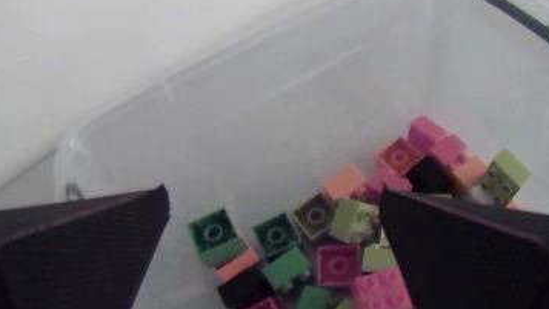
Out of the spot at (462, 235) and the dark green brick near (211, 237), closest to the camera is the spot at (462, 235).
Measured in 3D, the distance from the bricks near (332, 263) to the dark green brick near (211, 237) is 0.09 metres.
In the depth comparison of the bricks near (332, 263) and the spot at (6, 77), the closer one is the bricks near (332, 263).
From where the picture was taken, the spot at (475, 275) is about 0.07 metres away.
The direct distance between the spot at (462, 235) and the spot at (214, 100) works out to 0.13 metres.
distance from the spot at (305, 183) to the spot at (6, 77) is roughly 0.37 metres
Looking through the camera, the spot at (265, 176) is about 0.23 metres away.
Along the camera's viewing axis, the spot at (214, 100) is 0.17 metres out.
